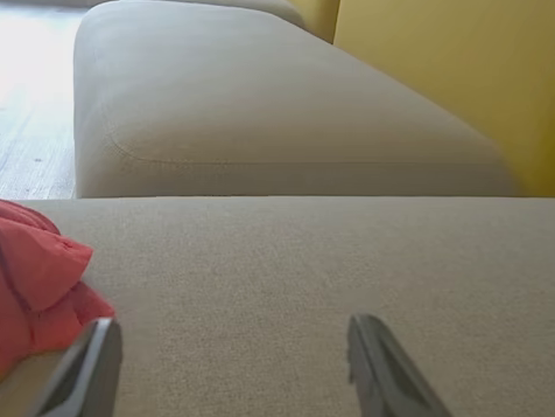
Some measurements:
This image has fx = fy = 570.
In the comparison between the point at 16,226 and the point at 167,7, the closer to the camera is the point at 16,226.
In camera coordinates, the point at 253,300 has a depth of 324 mm.
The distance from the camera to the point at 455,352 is 305 mm.
